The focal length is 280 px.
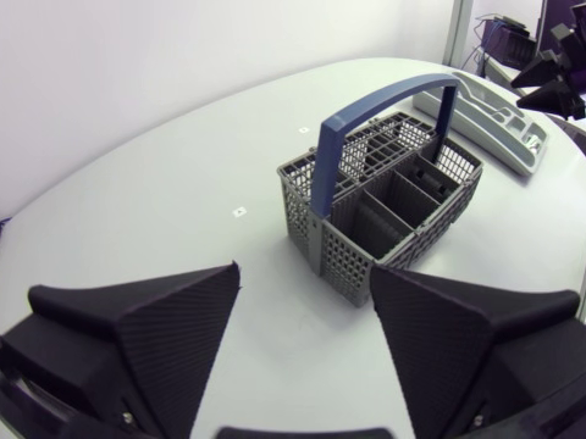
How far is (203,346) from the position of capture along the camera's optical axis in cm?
7.7

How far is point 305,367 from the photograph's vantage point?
0.269 m

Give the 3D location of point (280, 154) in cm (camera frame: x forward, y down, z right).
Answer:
(49.3, -11.8, -2.4)

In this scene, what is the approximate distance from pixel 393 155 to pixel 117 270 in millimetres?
412

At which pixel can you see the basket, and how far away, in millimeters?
(352, 249), 239 millimeters

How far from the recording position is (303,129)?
1.766 ft

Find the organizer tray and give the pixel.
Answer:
[498,116]

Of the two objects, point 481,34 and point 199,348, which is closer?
point 199,348

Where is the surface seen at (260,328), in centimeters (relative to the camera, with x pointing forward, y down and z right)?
(30.0, 12.6, -3.8)

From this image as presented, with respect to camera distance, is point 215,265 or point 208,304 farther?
point 215,265

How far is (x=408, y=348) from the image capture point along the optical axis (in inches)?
2.93

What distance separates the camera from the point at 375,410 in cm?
23.2

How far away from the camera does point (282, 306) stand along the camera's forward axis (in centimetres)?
31.7

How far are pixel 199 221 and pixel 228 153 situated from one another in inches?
6.48

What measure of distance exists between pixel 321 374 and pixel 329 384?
1.4 centimetres

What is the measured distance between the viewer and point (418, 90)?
0.208 meters

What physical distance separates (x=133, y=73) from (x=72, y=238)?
374mm

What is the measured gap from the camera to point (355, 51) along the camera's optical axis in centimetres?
83.0

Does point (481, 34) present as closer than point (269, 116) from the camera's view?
No
